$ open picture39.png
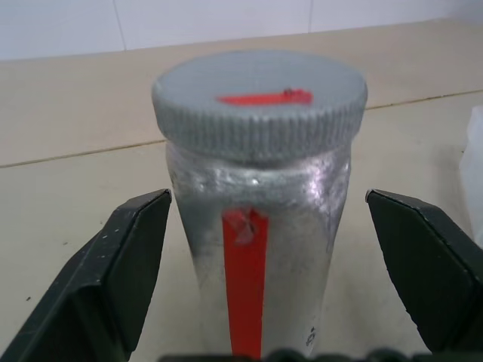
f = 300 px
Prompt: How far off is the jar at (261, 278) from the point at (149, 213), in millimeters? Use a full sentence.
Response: The distance separating the point at (149, 213) and the jar at (261, 278) is roughly 34 mm.

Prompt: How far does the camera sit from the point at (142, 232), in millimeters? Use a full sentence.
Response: The point at (142, 232) has a depth from the camera of 74 mm.

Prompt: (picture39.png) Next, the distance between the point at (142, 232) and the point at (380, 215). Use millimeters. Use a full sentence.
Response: In the real scene, the point at (142, 232) and the point at (380, 215) are separated by 71 mm, point to point.

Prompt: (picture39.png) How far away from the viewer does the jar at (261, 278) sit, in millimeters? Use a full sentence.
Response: The photo places the jar at (261, 278) at a depth of 67 mm.

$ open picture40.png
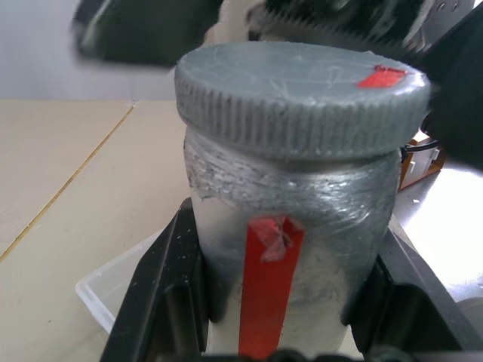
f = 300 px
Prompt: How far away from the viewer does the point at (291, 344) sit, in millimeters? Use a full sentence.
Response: Relative to the camera, the point at (291, 344) sits at a depth of 68 mm.

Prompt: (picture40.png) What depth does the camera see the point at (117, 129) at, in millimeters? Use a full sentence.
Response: As far as I can tell, the point at (117, 129) is 493 mm from the camera.

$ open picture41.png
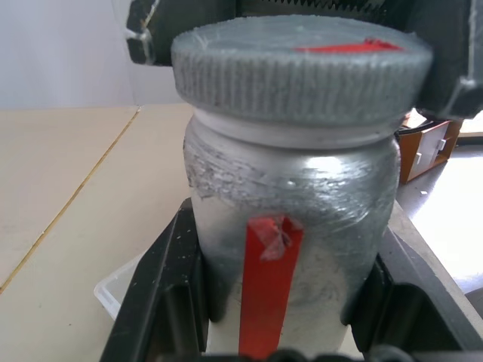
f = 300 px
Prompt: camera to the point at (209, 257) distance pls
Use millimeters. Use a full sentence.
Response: The z-distance from the camera to the point at (209, 257) is 63 mm.

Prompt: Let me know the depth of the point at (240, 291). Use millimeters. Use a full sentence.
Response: As far as I can tell, the point at (240, 291) is 62 mm from the camera.

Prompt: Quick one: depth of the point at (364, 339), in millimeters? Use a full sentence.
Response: The camera sees the point at (364, 339) at a depth of 67 mm.

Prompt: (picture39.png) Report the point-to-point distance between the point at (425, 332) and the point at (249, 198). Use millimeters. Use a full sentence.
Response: The distance from the point at (425, 332) to the point at (249, 198) is 55 mm.

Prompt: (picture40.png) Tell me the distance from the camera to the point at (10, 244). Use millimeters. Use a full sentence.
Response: The photo places the point at (10, 244) at a depth of 277 mm.

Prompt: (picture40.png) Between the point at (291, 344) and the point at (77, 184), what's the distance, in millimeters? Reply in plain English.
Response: Straight-line distance, the point at (291, 344) to the point at (77, 184): 360 mm.

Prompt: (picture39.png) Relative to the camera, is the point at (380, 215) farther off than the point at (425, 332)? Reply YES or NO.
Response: YES

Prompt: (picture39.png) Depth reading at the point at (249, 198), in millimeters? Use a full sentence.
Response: The estimated depth of the point at (249, 198) from the camera is 58 mm.

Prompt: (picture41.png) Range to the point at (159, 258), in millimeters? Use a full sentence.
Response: The distance between the lens and the point at (159, 258) is 64 mm.

